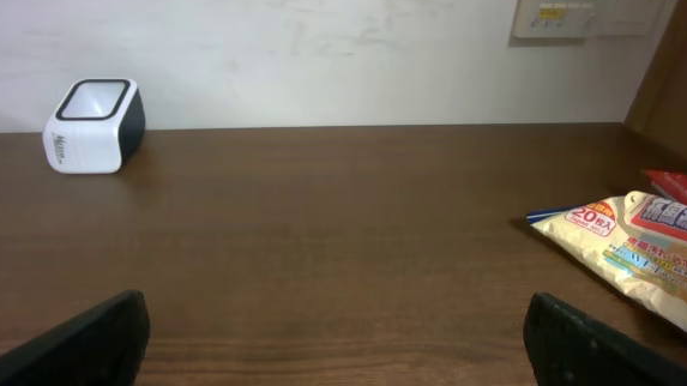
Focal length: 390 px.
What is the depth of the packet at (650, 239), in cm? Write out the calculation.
True span ≈ 8.9 cm
Edges: (619, 291), (674, 201)
Apparent span = sqrt((674 - 619)^2 + (291 - 201)^2) = 105 px
Distance = focal length * true span / apparent span = 390 * 8.9 / 105 = 33.1 cm
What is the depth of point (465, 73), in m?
0.614
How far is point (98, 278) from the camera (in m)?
0.335
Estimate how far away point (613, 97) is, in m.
0.656
